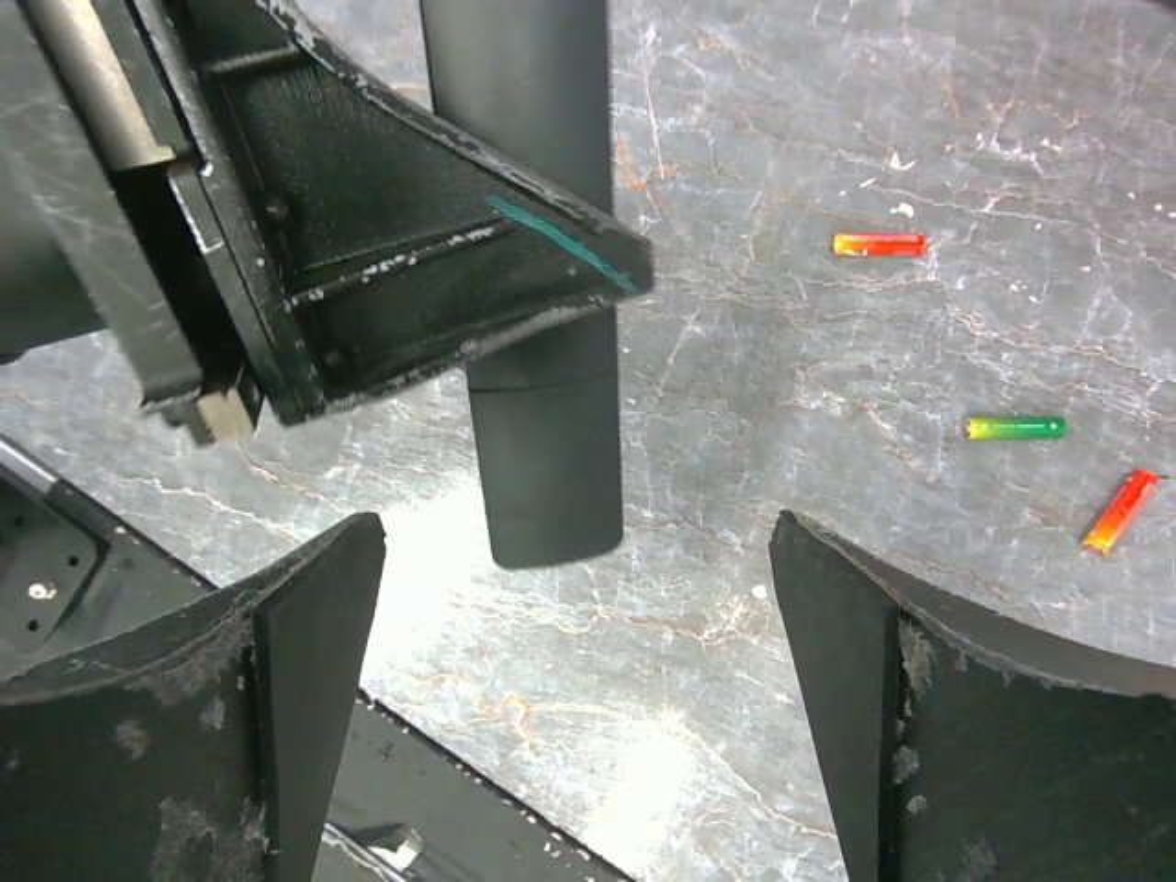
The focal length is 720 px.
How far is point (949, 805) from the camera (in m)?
0.08
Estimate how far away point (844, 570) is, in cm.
11.0
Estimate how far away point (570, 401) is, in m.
0.18
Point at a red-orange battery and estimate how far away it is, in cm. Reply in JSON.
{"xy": [1142, 486], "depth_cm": 32.7}
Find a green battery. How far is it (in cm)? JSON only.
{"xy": [978, 427], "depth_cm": 33.5}
